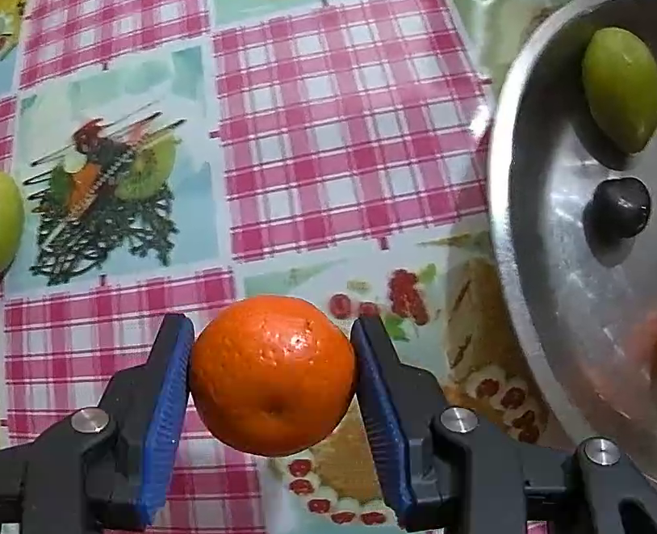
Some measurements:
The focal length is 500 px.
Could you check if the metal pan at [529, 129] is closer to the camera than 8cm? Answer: no
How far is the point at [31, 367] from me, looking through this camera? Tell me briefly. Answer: The camera is 19.9cm from the point at [31, 367].
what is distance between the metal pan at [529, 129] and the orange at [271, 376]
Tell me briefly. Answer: Roughly 14.2cm.
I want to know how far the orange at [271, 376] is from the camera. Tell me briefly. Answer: Its depth is about 10.1cm.
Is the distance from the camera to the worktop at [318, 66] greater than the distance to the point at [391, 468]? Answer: yes
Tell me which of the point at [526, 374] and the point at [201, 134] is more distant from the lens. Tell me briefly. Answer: The point at [201, 134] is the farther one.
